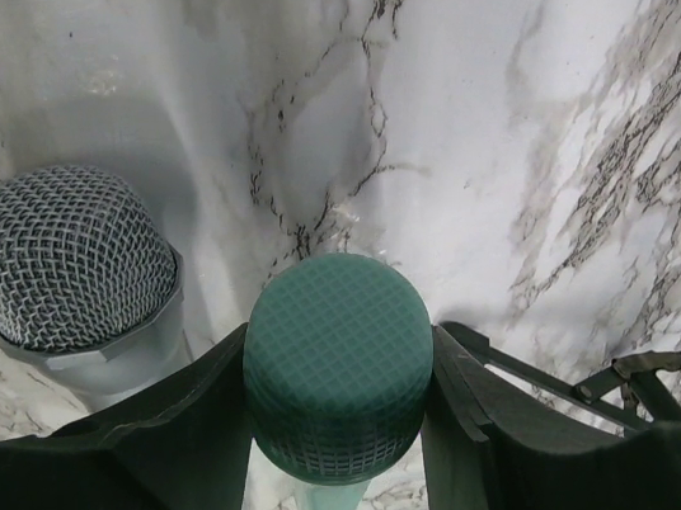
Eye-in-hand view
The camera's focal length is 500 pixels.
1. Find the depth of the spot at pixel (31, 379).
Around 7.5 in.
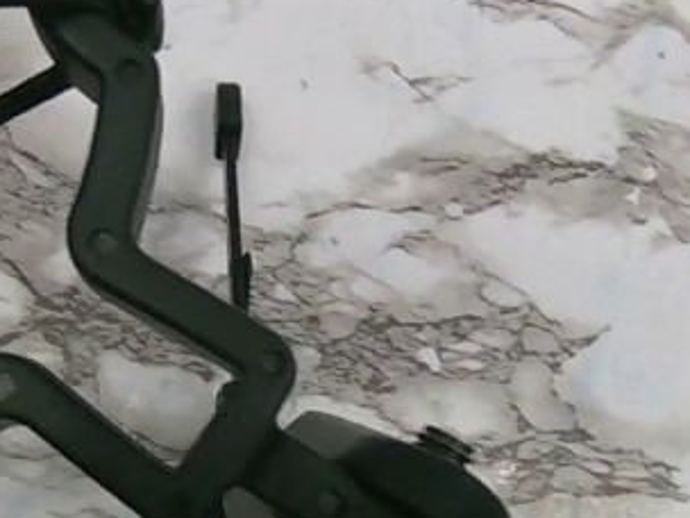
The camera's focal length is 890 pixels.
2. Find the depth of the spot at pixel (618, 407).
Around 11.3 in.
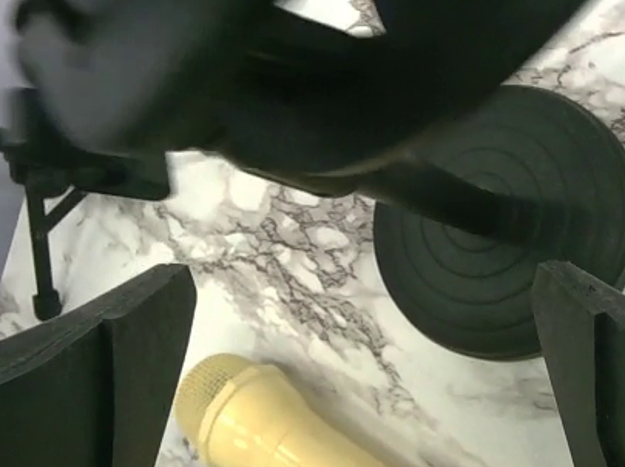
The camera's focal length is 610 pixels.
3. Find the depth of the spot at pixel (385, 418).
Around 10.3 in.
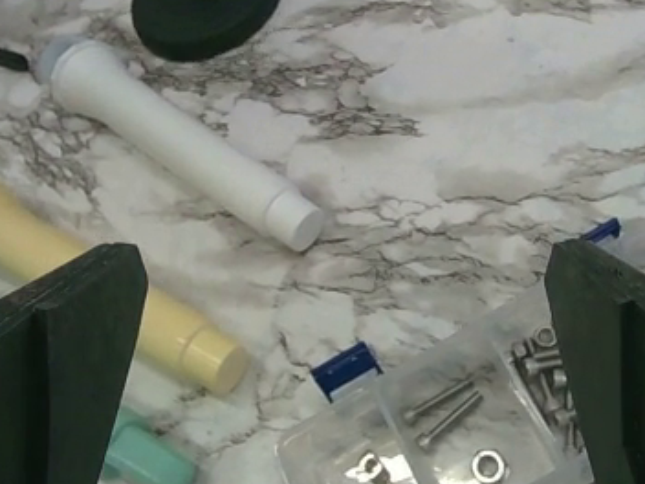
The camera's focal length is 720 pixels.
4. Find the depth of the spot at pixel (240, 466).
Around 13.6 in.
